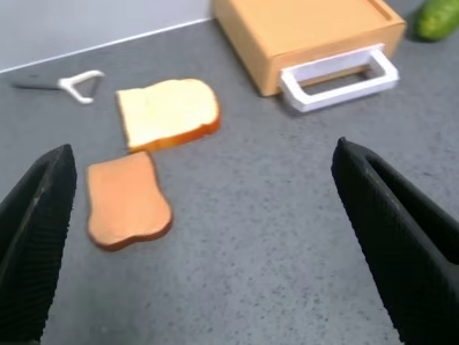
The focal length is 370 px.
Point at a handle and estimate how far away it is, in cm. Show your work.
Pixel: (305, 102)
Endpoints: (283, 93), (393, 65)
Size in pixels = √((393 - 283)² + (93 - 65)²) = 114 px
Physical size ≈ 15.2 cm
Depth = focal length · physical size / size in pixels = 370 · 15.2 / 114 = 49.3 cm
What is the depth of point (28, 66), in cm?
61.1
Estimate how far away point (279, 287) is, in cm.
39.1
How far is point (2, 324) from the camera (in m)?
0.07
